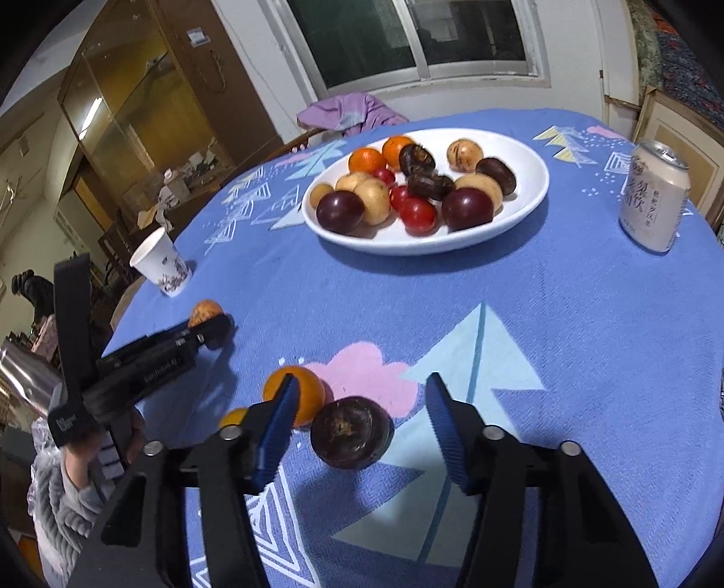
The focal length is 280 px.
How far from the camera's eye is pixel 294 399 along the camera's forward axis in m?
0.110

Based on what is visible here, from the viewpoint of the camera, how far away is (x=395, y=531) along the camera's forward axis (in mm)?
110

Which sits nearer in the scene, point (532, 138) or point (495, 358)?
point (495, 358)

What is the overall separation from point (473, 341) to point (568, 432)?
83mm

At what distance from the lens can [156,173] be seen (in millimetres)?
1379

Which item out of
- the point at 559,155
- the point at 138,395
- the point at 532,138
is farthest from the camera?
the point at 532,138

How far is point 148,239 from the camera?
31.7 centimetres

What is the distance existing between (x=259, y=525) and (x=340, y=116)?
1180 mm

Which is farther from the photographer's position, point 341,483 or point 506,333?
point 506,333

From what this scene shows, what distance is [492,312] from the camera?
172 mm

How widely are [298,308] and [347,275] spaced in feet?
0.167

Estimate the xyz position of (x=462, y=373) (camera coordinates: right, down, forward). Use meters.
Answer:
(0.058, 0.038, 0.154)

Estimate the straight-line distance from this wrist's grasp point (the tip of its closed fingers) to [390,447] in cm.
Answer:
4.5

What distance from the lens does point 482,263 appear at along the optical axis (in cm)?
19.9

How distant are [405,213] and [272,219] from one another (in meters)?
0.222

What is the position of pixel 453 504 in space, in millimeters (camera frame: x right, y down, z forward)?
(45, 99, 111)

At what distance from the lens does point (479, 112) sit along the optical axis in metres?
0.403

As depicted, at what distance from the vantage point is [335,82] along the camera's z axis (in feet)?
3.618

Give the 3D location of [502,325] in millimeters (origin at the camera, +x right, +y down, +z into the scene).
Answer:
(89, 11, 164)

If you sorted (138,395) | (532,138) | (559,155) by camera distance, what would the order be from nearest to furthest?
1. (138,395)
2. (559,155)
3. (532,138)

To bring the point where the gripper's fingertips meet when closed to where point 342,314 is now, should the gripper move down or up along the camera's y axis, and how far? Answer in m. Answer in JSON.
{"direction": "up", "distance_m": 0.032}

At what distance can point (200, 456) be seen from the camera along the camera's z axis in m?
0.062

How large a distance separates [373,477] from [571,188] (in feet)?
1.075

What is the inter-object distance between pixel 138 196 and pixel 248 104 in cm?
102.6

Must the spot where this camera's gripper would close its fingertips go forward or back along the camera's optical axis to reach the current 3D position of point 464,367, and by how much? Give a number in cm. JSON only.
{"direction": "forward", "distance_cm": 2.7}

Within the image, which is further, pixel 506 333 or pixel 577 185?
pixel 577 185

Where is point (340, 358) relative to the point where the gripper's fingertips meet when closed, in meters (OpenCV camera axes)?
(-0.017, -0.002, 0.060)
